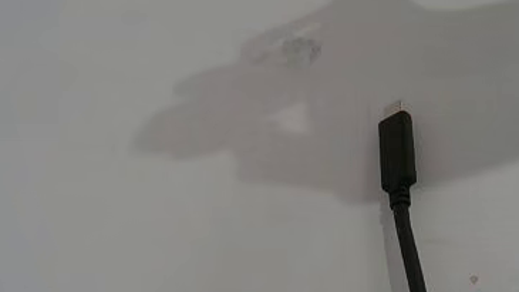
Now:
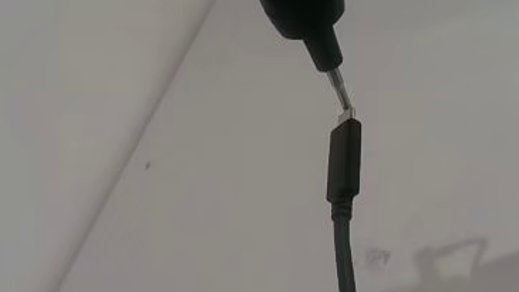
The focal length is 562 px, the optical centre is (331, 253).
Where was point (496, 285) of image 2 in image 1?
[483, 105]
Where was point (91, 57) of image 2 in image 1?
out of view
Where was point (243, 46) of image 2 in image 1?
out of view
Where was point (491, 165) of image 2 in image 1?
out of view
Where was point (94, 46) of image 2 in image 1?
out of view
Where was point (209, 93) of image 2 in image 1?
out of view
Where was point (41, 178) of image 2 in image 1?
out of view
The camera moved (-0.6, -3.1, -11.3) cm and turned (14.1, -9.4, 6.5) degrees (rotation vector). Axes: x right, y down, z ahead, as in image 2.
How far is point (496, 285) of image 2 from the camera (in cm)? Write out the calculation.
Same point in image 1: (483, 105)
Lens distortion: small
With the camera's turn undone = (483, 105) rotated by (-14.1, 9.4, -6.5) degrees = (569, 221)
Disparity in x = 569 − 496 = 73 px
Pixels from centre = 569 − 331 = 238 px
Depth = (focal length × move right − pixels from centre × move ahead) ÷ disparity = (562 × (-0.6) − 238 × (-11.3)) ÷ 73 = (-337.2 − (-2689.4)) ÷ 73 = 2352.2 ÷ 73 = 32.2 cm
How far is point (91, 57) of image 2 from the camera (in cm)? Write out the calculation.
Same point in image 1: out of view, so can't triangulate
Depth by eye ≈ 55.1 cm
